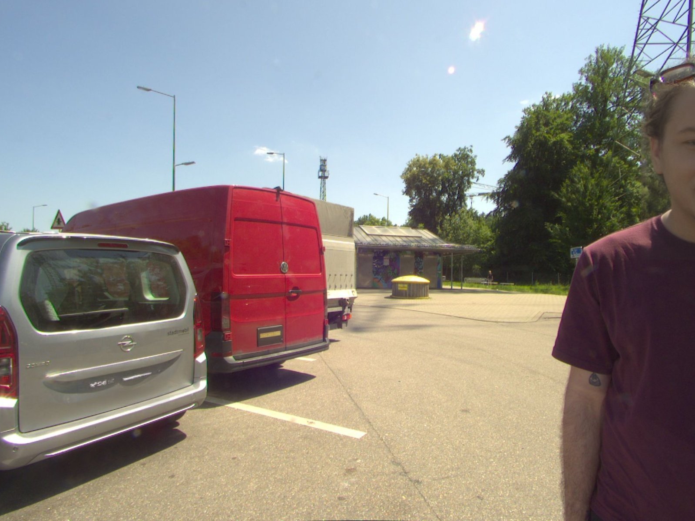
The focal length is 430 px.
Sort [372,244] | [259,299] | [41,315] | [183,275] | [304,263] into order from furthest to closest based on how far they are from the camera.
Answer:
[372,244] → [304,263] → [259,299] → [183,275] → [41,315]

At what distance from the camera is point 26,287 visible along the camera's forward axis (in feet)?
9.34

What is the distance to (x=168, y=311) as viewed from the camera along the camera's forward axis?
145 inches

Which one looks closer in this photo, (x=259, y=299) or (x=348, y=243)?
(x=259, y=299)

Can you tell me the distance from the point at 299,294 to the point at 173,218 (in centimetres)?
187

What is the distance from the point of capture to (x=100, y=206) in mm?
7021

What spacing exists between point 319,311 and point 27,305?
3.67 metres

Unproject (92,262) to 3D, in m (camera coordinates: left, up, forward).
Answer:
(1.95, -0.01, 3.30)

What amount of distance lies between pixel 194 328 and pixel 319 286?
241 centimetres

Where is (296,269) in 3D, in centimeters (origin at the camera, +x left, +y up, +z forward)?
(69, -12, 574)

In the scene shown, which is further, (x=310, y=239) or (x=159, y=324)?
(x=310, y=239)

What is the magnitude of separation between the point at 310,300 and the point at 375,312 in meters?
9.74

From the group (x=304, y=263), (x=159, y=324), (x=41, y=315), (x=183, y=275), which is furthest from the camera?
(x=304, y=263)

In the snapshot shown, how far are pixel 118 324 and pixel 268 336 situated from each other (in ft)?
7.22

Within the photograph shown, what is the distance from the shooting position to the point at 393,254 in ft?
97.5

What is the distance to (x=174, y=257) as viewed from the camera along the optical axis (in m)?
3.92

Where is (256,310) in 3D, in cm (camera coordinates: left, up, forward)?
(111, -58, 516)

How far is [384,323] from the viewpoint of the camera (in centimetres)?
1259

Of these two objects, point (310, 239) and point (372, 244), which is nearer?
point (310, 239)

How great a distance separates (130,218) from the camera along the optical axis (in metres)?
6.28

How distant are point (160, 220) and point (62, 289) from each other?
101 inches

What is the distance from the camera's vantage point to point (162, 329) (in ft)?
11.9

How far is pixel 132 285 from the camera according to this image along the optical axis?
423 centimetres
